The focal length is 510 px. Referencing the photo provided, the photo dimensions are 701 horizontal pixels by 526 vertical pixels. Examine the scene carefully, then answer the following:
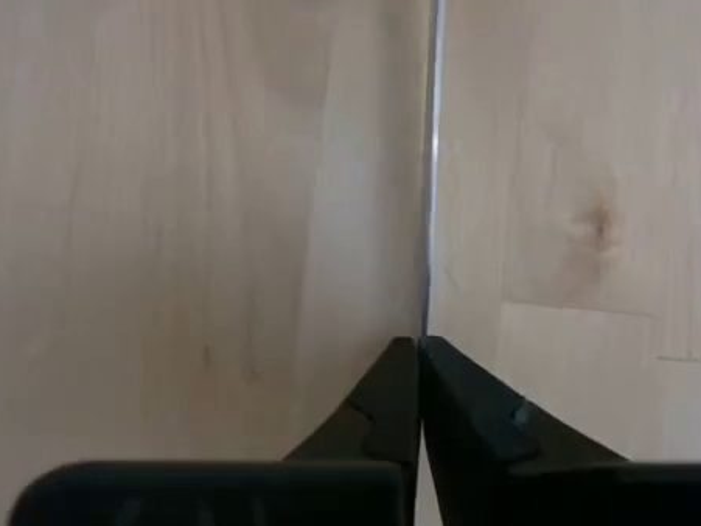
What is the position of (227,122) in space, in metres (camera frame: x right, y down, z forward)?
(-0.025, -0.028, 0.101)

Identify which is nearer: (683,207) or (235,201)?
(235,201)

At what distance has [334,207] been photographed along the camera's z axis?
106 millimetres

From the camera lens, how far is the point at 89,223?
9.6 centimetres

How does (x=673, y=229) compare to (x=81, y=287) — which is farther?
(x=673, y=229)

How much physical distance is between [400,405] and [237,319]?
0.043 meters

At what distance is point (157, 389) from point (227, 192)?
4.1 centimetres

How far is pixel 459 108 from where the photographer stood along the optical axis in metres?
0.112

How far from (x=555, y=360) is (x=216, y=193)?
0.085 meters

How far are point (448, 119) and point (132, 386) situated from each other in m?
0.086

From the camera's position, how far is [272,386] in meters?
0.102

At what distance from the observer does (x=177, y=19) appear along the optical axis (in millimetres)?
99

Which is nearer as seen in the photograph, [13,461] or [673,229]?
[13,461]

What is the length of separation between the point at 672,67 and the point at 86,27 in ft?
0.444

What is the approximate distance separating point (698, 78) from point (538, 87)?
48mm

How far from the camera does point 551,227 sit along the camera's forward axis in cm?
11.7

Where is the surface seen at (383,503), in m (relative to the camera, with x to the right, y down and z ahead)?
(0.002, 0.017, 0.034)

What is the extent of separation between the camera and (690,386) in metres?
0.125

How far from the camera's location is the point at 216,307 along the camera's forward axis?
0.100m

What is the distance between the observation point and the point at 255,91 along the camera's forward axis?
0.337 ft

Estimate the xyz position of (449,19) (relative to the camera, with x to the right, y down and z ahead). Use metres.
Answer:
(0.022, -0.055, 0.112)
